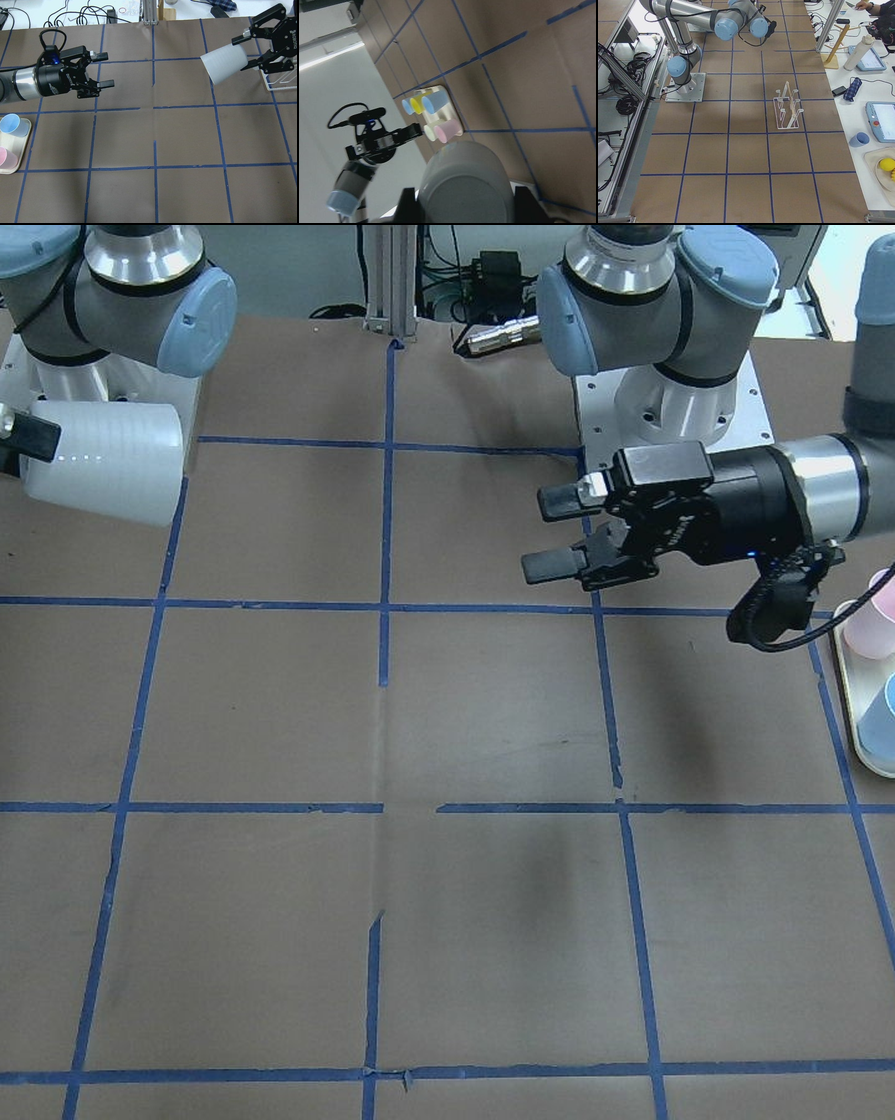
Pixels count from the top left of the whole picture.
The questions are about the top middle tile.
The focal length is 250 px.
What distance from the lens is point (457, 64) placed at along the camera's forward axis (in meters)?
0.809

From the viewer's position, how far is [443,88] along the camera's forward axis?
945mm

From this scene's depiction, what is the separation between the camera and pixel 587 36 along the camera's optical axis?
0.441 metres

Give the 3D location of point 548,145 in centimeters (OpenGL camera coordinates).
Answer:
(26.4, -8.8, -64.9)

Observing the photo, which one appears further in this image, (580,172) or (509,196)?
(580,172)

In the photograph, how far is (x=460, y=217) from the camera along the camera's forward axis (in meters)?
0.140

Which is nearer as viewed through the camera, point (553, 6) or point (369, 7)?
point (553, 6)

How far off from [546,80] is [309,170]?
2.361 m

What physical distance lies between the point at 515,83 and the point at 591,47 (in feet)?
0.700

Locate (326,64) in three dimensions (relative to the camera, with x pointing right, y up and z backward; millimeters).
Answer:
(-1175, 452, -2403)

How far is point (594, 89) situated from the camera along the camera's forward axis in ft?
1.567

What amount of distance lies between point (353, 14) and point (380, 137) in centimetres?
114.7

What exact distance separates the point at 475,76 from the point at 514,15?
24.5 cm

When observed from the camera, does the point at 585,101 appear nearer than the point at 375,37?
Yes

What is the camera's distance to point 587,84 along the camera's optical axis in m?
0.485

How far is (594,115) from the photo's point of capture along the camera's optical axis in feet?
1.656

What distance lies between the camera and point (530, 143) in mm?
705

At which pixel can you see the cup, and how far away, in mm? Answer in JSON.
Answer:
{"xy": [464, 195], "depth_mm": 139}
